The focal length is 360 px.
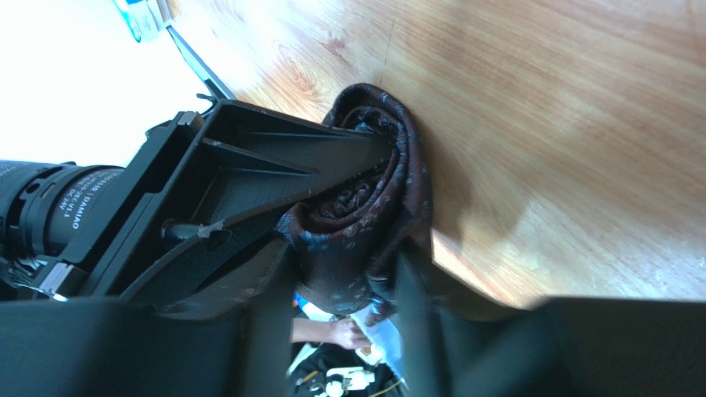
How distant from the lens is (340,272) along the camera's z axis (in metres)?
0.131

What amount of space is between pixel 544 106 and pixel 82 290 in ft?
0.470

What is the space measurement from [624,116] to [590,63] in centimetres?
1.3

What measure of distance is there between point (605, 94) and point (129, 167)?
156 mm

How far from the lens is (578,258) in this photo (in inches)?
4.20

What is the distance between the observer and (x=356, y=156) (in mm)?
144

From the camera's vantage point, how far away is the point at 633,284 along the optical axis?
9.5 centimetres

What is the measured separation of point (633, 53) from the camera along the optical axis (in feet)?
0.212

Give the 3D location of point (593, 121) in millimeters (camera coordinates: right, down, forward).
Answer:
(54, -17, 78)

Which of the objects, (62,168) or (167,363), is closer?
(167,363)

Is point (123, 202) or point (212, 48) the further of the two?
point (212, 48)

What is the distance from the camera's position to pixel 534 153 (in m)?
0.098

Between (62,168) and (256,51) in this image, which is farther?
(256,51)

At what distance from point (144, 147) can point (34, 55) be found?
2.438 feet

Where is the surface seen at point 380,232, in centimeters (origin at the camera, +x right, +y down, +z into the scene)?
(1.1, 1.3, 12.9)

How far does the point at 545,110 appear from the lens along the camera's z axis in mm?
87

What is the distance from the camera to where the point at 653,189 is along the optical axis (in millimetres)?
76
